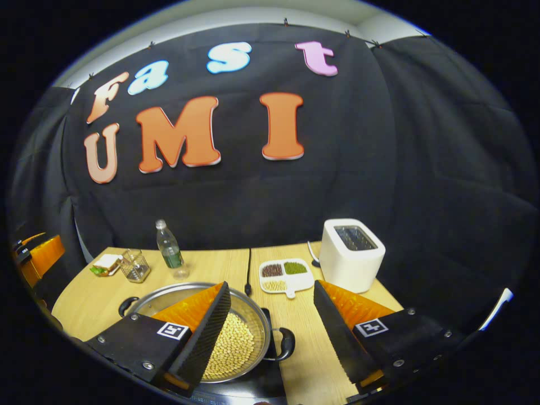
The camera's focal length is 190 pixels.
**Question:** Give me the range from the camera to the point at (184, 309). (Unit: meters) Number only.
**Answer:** 0.089

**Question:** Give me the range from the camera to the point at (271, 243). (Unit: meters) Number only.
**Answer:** 0.709

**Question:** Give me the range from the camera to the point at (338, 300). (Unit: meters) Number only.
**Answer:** 0.102

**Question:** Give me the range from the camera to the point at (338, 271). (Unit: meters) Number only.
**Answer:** 0.352

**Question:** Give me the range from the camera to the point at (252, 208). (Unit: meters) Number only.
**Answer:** 0.649

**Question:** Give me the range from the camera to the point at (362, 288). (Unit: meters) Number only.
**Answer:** 0.355

